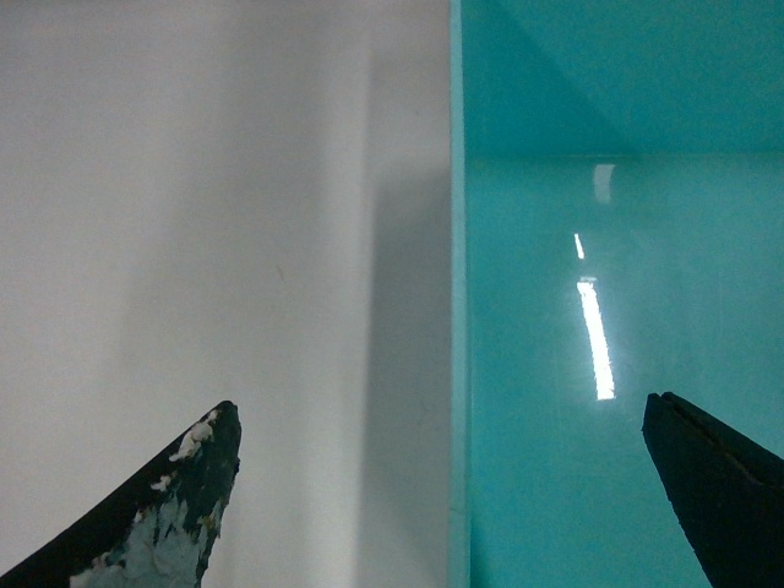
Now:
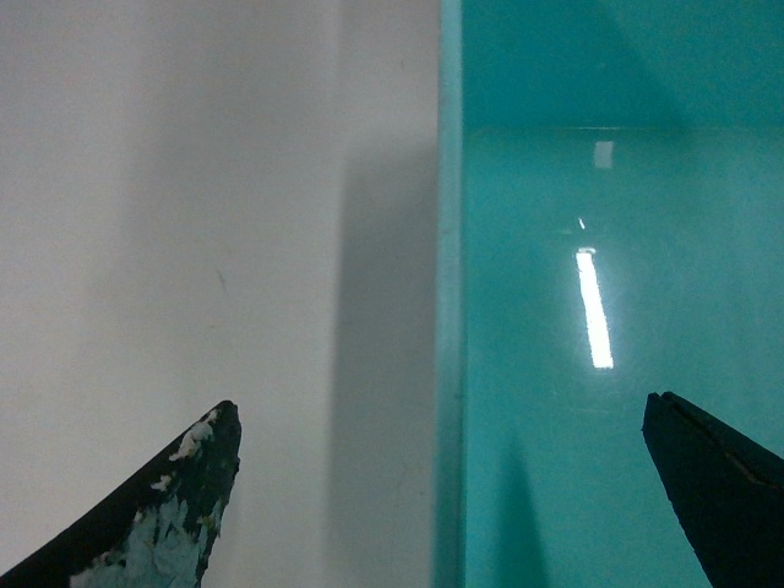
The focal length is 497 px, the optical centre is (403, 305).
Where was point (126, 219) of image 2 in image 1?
[202, 232]
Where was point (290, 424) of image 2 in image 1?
[335, 388]
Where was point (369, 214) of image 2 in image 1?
[395, 228]
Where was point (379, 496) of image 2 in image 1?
[406, 442]
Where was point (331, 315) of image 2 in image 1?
[366, 304]
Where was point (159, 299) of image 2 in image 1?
[229, 293]
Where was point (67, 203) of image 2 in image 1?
[155, 220]
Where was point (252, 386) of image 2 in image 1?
[305, 359]
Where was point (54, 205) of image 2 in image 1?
[144, 222]
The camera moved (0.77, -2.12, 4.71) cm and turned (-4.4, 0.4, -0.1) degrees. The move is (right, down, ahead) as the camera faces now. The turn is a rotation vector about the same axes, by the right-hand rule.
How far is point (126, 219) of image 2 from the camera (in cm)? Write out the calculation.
Same point in image 1: (202, 232)
Lens distortion: small
With the camera's turn undone = (202, 232) rotated by (4.4, -0.4, 0.1) degrees = (195, 192)
Parallax in x = 195 - 126 = 69 px
Pixels from centre = 195 - 403 = -208 px
Depth = (focal length * move right - pixels from centre * move ahead) / parallax = (497 * 0.77 - (-208) * 4.71) / 69 = (382.69 - (-979.68)) / 69 = 1362.37 / 69 = 19.7 cm
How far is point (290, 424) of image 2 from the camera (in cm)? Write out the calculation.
Same point in image 1: (335, 388)
Lens distortion: small
With the camera's turn undone = (335, 388) rotated by (4.4, -0.4, 0.1) degrees = (332, 349)
Parallax in y = 349 - 424 = -75 px
Pixels from centre = 349 - 305 = 44 px
Depth = (focal length * move down - pixels from centre * move ahead) / parallax = (497 * (-2.12) - 44 * 4.71) / (-75) = (-1053.64 - 207.24) / (-75) = -1260.88 / (-75) = 16.8 cm
